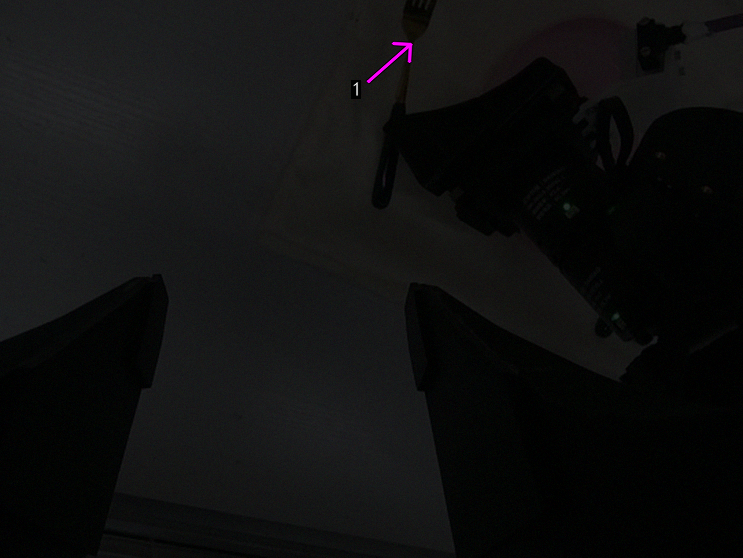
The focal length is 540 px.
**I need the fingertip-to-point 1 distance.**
32.4 centimetres

